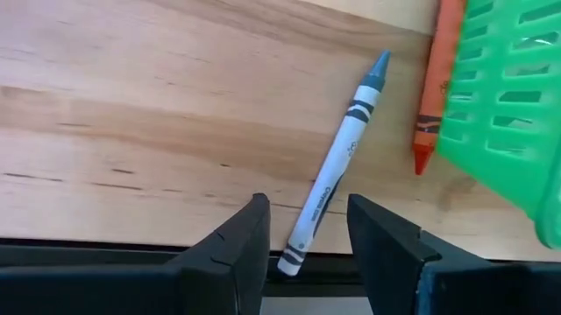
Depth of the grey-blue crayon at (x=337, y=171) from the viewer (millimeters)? around 109 mm
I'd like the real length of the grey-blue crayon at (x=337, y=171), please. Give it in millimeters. around 95 mm
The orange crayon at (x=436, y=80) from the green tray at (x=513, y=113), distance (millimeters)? around 32 mm
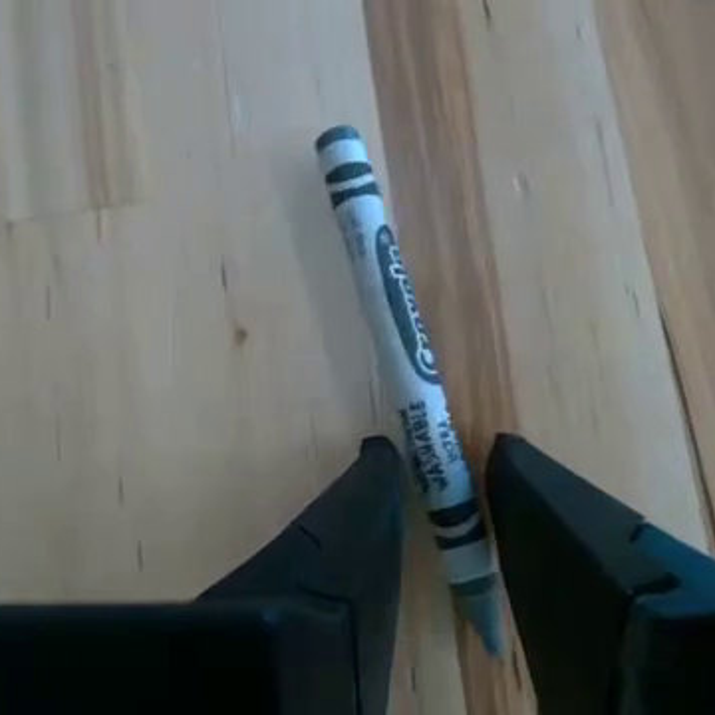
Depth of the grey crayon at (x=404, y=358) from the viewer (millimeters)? around 106 mm
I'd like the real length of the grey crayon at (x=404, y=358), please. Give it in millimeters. around 92 mm
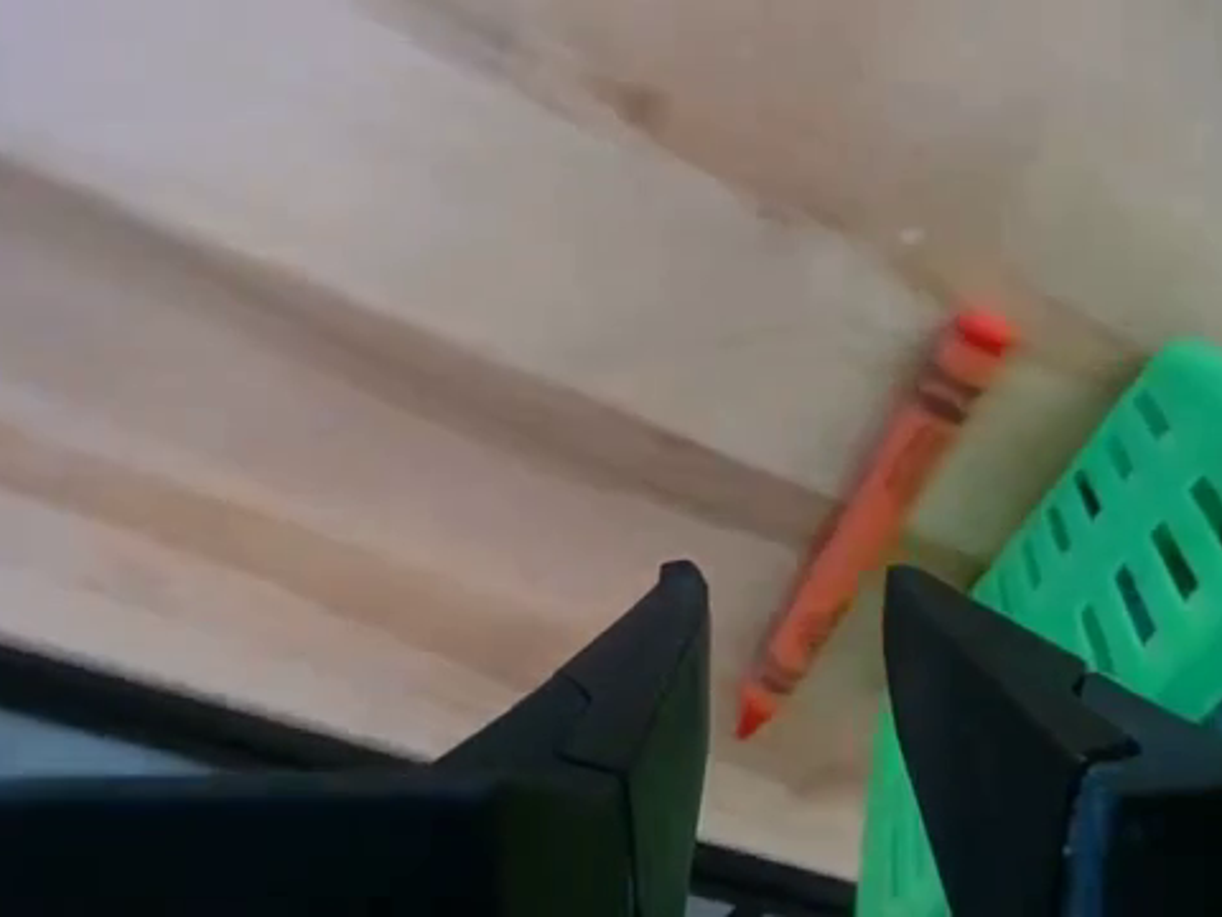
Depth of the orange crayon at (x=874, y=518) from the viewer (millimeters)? around 132 mm
